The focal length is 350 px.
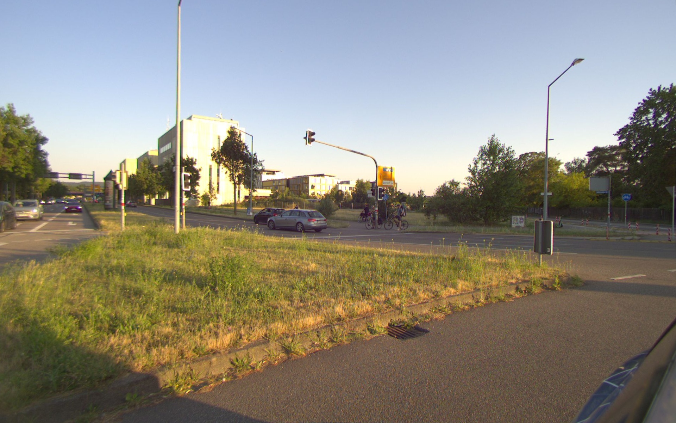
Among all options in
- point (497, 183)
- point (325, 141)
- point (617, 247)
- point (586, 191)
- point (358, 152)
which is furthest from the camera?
point (586, 191)

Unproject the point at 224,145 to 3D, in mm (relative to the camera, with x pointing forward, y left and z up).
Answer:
(41956, 13101, 7136)

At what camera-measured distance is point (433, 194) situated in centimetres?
3160

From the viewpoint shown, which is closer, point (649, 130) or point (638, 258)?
point (638, 258)

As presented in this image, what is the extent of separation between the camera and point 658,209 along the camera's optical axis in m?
46.9

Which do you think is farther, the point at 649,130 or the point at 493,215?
the point at 649,130

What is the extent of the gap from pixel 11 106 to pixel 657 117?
89036mm

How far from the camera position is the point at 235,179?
140ft

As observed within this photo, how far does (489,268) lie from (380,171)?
62.6 ft

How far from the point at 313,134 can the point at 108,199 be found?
36.7 meters

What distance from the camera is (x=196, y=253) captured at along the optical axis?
8.65 meters

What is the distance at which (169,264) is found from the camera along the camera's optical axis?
725 centimetres

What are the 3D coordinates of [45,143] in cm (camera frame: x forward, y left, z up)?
(4814, 3965, 845)

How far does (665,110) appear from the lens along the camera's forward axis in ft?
158

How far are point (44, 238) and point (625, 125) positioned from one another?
2875 inches

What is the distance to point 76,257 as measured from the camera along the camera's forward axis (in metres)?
8.07

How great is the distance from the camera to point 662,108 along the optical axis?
48453mm

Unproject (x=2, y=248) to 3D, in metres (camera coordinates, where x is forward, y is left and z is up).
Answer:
(11.69, 11.06, -1.33)

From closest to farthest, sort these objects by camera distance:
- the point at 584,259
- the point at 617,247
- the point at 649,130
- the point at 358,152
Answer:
the point at 584,259
the point at 617,247
the point at 358,152
the point at 649,130

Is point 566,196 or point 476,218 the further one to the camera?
point 566,196

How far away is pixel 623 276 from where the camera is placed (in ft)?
26.4

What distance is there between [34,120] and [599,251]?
208 feet

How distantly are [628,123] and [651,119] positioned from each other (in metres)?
6.45
